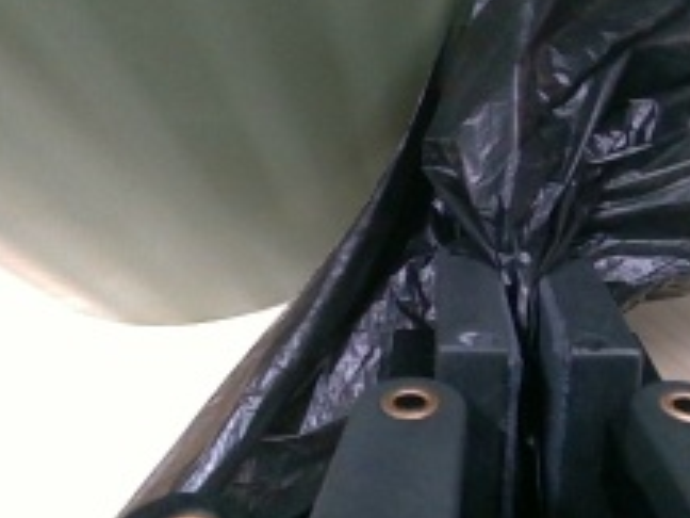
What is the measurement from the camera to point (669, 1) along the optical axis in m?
0.11

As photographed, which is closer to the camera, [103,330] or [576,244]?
[576,244]

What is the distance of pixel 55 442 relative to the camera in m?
0.16

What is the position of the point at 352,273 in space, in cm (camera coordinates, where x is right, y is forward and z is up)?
(0.2, 10.7, -0.2)

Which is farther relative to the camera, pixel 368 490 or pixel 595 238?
pixel 595 238

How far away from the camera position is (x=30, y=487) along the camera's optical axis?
6.14 inches

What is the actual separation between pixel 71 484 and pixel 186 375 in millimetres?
31

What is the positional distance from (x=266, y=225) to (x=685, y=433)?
9.4 cm

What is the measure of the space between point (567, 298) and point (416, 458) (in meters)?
0.03

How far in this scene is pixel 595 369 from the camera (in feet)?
0.24

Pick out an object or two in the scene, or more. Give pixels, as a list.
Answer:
- bin [113,65]

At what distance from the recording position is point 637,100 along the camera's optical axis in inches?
4.26

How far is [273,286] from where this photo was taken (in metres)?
0.16

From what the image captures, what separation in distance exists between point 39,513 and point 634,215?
0.13m

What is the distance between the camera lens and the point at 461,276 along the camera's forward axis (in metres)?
0.09

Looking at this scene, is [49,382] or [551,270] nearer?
[551,270]

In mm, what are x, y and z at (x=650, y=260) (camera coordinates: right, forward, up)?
(46, 99, 0)

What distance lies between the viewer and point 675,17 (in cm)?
11.2
